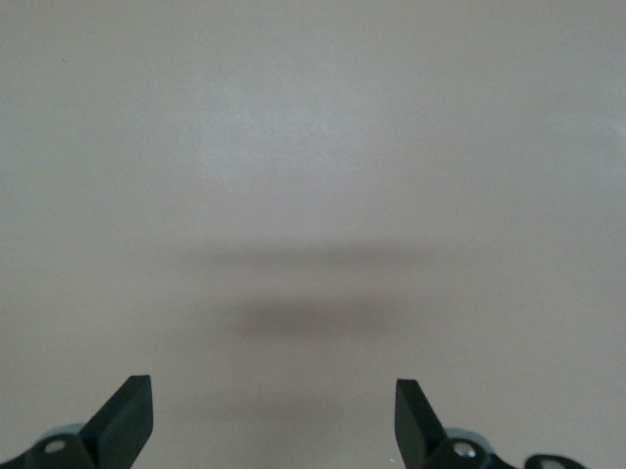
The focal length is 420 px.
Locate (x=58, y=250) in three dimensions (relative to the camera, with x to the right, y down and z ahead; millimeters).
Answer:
(-330, 21, 526)

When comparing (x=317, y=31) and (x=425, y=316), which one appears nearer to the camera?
(x=317, y=31)

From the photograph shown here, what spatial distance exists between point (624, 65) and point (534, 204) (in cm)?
20.5

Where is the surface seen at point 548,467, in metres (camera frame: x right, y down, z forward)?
(0.055, 0.054, 0.096)

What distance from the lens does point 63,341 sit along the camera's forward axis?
0.541m

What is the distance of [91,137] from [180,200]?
134mm

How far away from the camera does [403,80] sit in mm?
521

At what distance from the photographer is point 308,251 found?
54.1 cm

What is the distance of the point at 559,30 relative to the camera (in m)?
0.523

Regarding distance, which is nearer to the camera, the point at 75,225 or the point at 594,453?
the point at 75,225

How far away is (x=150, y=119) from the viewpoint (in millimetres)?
511

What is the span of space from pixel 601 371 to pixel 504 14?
49.9cm

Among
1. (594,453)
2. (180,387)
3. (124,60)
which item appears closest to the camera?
(124,60)

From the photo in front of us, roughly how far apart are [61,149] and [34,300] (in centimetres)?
20.2

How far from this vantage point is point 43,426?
21.78 inches

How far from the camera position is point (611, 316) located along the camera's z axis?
572 mm

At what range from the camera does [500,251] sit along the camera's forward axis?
55.4 centimetres

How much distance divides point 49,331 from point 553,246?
2.238ft

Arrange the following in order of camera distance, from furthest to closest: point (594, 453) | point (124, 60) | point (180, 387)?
1. point (594, 453)
2. point (180, 387)
3. point (124, 60)

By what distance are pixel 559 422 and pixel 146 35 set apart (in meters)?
0.758

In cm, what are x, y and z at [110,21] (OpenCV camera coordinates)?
(-24.6, -25.9, 49.5)

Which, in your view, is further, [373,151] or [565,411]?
[565,411]

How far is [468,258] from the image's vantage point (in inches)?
21.77
